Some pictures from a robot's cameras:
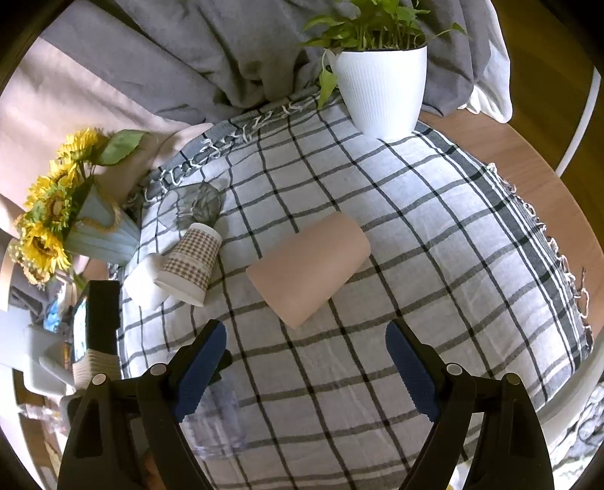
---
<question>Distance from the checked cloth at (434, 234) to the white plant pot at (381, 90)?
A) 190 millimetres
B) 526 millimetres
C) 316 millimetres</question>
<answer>A</answer>
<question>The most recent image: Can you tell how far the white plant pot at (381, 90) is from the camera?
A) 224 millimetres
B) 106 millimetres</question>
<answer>A</answer>
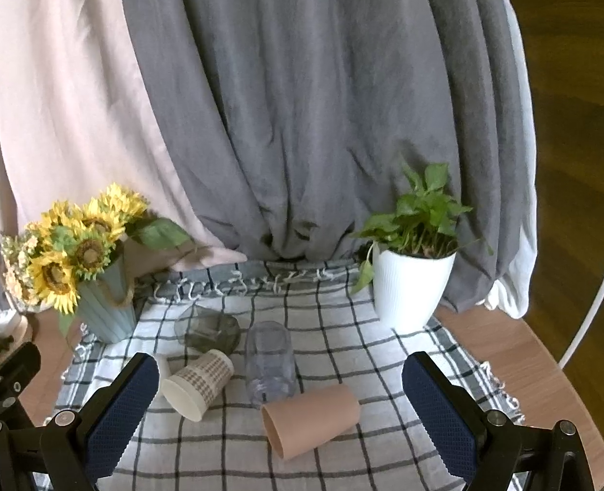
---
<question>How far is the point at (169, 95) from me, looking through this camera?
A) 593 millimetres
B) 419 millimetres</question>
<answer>B</answer>
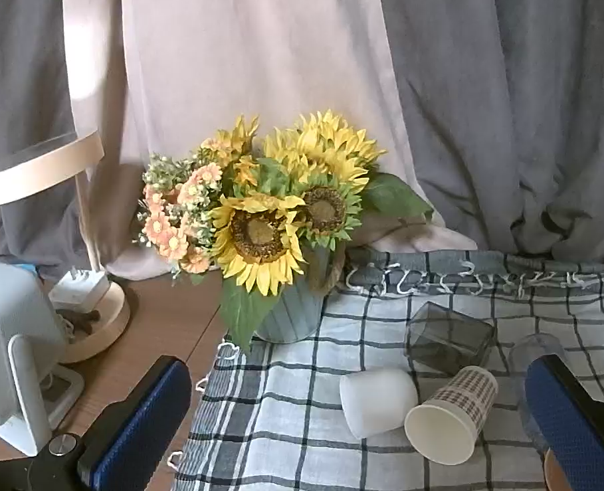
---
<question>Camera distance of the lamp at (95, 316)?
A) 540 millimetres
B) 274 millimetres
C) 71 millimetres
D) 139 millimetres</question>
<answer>A</answer>
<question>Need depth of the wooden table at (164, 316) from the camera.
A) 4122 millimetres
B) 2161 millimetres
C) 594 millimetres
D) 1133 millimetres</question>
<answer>C</answer>
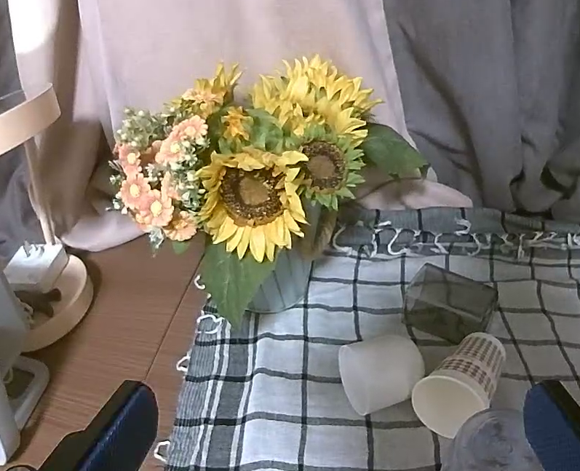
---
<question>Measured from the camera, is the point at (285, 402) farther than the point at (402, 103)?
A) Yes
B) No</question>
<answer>B</answer>
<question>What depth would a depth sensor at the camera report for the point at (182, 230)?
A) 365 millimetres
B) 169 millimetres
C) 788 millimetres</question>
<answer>A</answer>
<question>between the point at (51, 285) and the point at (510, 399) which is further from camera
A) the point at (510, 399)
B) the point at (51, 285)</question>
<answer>B</answer>
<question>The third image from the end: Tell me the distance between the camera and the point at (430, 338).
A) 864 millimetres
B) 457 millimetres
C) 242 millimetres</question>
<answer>B</answer>
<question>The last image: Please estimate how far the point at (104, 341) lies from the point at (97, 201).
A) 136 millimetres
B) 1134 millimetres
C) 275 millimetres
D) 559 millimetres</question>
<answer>C</answer>
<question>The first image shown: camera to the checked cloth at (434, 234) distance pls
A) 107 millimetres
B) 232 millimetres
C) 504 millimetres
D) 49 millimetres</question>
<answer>B</answer>
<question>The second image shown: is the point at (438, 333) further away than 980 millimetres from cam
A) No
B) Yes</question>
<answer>A</answer>
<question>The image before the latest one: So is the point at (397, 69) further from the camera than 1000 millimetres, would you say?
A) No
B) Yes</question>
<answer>A</answer>
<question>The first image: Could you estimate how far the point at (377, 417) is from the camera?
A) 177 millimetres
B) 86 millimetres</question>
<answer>A</answer>
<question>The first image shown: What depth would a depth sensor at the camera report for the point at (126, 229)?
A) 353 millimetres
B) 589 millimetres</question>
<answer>A</answer>
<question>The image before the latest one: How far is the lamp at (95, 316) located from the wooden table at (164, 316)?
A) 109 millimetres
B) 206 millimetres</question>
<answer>A</answer>
